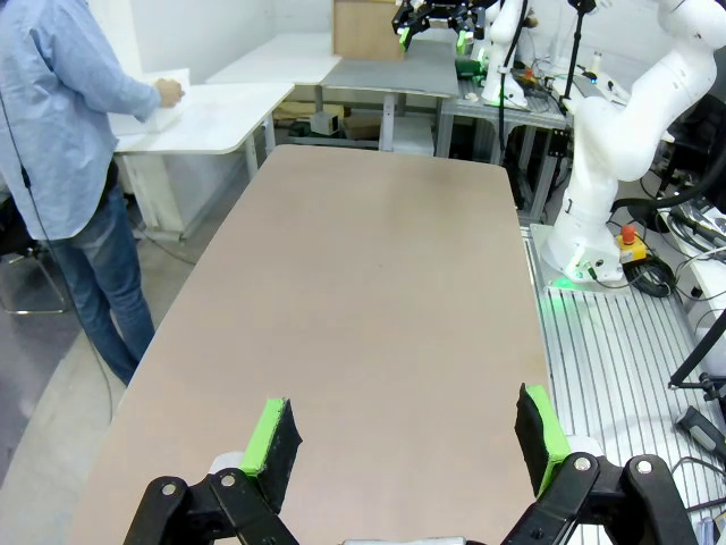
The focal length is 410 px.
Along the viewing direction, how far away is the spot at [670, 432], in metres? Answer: 0.597 metres
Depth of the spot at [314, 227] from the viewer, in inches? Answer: 30.9 inches
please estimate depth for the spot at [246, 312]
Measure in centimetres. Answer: 62.8 centimetres
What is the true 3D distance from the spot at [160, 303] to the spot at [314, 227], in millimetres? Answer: 1383 millimetres
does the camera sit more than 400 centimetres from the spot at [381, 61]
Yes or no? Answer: no
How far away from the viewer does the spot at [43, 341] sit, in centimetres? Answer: 160.2 centimetres
